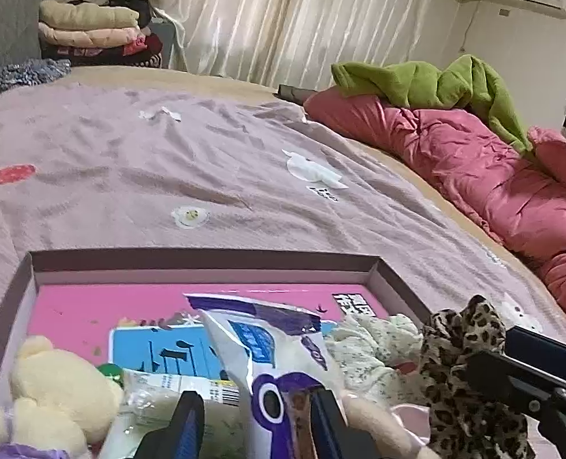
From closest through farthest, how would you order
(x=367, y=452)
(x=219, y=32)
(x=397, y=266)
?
(x=367, y=452) < (x=397, y=266) < (x=219, y=32)

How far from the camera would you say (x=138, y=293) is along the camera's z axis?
237 millimetres

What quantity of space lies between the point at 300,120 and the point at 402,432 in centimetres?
74.5

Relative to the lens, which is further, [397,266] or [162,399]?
[397,266]

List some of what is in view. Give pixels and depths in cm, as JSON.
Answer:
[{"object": "cream plush bear", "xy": [56, 402], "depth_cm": 11.2}, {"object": "white-and-purple packet", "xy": [282, 362], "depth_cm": 11.3}, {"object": "pink quilt", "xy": [524, 183], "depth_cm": 73.1}, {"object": "floral cloth", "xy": [368, 350], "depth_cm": 20.8}, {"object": "leopard-print cloth", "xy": [466, 391], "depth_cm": 13.8}, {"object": "shallow box", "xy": [207, 259], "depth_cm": 26.8}]

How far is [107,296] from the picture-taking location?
0.226 m

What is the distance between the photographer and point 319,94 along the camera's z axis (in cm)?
106.3

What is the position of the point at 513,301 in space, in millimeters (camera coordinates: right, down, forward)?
(322, 80, 411)

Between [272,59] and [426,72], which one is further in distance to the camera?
[272,59]

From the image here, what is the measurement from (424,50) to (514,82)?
923mm

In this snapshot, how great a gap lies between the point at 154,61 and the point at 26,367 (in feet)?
6.007

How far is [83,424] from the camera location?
0.116 meters

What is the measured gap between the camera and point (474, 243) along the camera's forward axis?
54.5cm

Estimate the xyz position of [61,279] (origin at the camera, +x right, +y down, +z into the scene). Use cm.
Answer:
(-16.1, 2.9, 22.1)

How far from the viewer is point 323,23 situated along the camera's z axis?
2.513 metres

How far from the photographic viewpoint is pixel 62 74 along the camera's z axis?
1041 millimetres

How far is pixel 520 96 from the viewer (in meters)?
2.190

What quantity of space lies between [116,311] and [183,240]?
0.103 meters
